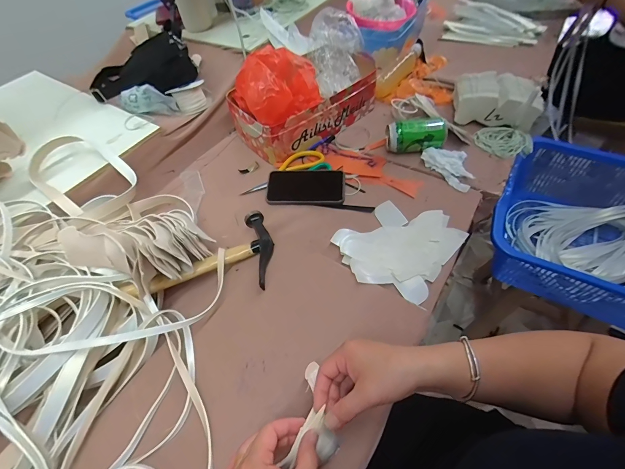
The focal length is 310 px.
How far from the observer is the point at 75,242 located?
45.0 cm

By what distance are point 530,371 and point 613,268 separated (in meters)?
0.574

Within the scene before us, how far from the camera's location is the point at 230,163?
0.704 meters

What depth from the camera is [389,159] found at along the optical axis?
0.667m

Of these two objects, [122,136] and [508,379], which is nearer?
[508,379]

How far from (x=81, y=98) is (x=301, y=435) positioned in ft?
2.783

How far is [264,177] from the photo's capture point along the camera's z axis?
2.157 ft

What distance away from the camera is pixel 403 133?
2.038 ft

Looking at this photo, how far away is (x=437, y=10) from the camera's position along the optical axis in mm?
1045

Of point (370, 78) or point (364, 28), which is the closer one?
point (370, 78)

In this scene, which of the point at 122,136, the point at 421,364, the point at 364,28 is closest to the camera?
the point at 421,364

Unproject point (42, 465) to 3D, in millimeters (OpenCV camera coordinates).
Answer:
(-289, 247, 336)

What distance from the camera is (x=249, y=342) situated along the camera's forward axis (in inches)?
17.44

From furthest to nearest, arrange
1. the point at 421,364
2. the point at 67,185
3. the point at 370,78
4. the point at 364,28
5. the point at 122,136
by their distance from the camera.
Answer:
the point at 364,28 → the point at 370,78 → the point at 122,136 → the point at 67,185 → the point at 421,364

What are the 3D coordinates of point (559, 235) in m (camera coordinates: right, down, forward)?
(0.596, 0.002, 0.759)

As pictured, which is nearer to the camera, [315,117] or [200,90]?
[315,117]

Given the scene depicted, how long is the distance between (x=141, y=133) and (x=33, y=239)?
276 mm

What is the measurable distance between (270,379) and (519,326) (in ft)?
3.237

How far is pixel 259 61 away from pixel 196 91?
23.4 cm

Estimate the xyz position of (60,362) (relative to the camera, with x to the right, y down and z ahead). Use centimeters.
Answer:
(-30.4, 15.5, 38.0)

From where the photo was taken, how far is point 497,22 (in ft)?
2.921

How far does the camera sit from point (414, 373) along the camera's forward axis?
11.91 inches

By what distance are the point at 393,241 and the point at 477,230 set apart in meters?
0.934
